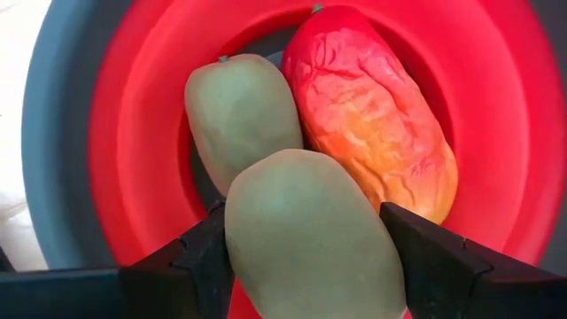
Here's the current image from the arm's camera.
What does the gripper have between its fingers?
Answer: A dull green, rounded fruit-like object
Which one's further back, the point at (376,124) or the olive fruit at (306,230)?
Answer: The point at (376,124)
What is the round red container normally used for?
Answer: It is normally used for holding food or other small items.
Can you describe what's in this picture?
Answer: A black gripper holds a dull green, rounded fruit-like object above a round red container with another green one and a red-orange one inside.
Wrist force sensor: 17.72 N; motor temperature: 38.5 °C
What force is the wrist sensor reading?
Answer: 17.72 N
